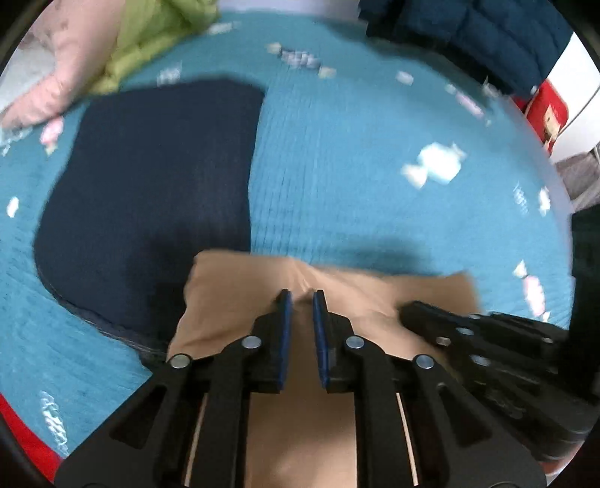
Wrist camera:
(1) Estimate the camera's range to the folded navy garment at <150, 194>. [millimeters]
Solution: 174 mm
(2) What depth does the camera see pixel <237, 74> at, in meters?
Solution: 0.267 m
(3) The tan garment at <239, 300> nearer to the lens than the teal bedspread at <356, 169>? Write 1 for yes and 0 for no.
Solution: 1
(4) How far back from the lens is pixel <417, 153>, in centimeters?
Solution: 25.4 cm
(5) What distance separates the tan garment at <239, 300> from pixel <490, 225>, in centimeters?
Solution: 31.9 cm
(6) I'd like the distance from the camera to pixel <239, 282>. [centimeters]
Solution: 12.3 cm
